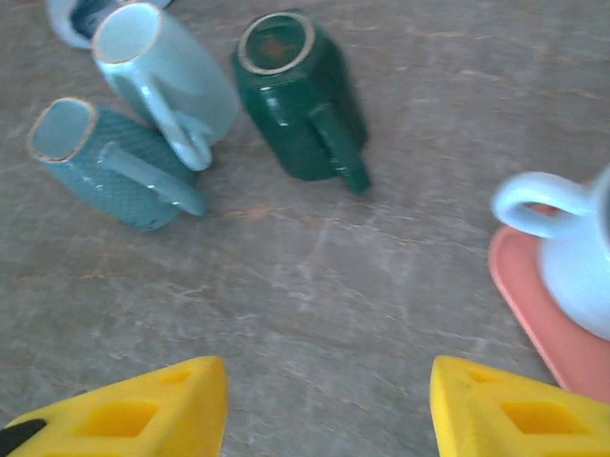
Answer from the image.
[request] Want the light blue mug at (601, 244) closer to the image centre? Push it from which side, left or right?
[reply] Right
[request] Told to pick the object farther right in the photo, which should the robot choose: the dark green mug at (296, 93) or the light blue mug at (601, 244)?
[reply] The light blue mug
[request] If the picture were mirrored top-to-bottom, would the dark green mug at (296, 93) then sit nearer the top edge than the light blue mug at (601, 244)?
[reply] No
[request] Compared with the light blue mug at (601, 244), does the dark green mug at (296, 93) have more room between it and the photo's top edge?
[reply] No
